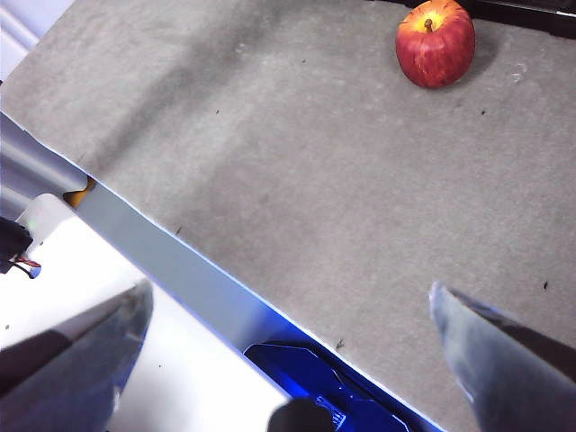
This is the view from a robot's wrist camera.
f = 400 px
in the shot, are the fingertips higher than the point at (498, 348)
yes
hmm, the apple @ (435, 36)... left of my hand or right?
right
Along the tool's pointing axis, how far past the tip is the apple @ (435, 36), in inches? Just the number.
10.6
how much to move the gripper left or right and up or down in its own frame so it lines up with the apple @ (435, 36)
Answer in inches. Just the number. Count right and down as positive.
4.8, -3.5
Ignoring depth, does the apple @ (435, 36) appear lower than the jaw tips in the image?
no
